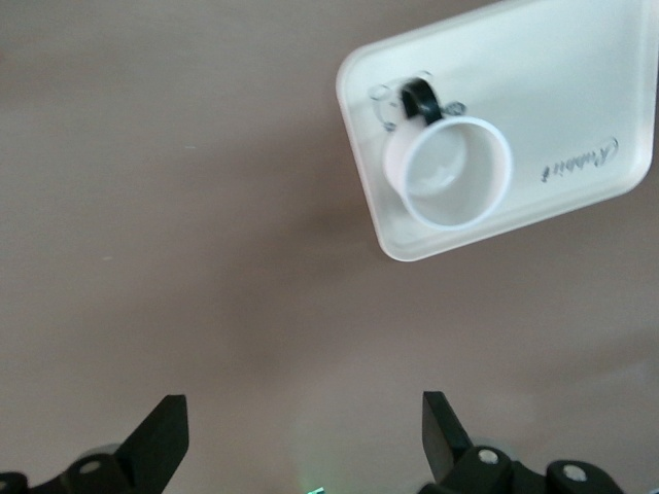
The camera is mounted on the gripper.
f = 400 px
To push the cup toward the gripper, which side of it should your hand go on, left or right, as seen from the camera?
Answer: Right.
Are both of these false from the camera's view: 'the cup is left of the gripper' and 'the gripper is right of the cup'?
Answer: Yes.
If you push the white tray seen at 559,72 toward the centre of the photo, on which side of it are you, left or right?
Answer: Right.
